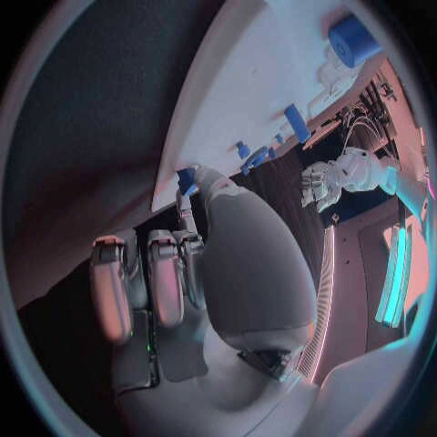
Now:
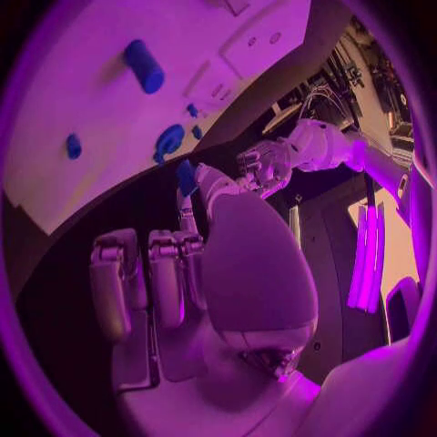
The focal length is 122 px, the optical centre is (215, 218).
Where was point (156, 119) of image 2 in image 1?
[262, 142]
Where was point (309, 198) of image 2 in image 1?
[346, 219]
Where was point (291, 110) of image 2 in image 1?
[332, 127]
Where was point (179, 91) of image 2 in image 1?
[282, 126]
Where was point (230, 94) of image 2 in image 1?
hidden
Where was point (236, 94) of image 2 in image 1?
hidden
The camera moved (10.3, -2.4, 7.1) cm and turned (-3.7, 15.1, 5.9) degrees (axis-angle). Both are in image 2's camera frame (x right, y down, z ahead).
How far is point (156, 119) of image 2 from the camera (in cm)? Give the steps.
Same point in image 1: (262, 142)
Lens distortion: too large to triangulate
Estimated depth: about 13.6 cm
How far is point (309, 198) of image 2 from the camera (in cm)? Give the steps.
Same point in image 1: (346, 219)
Lens distortion: too large to triangulate
Estimated depth: about 241.5 cm
